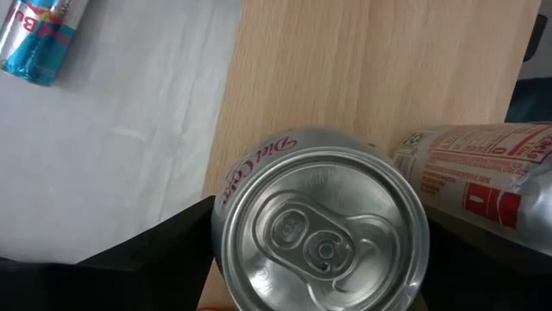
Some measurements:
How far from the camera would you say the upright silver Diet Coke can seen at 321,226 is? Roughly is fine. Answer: about 8 cm
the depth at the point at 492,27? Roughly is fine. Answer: about 19 cm
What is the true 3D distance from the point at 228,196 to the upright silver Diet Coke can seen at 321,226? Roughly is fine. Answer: about 3 cm
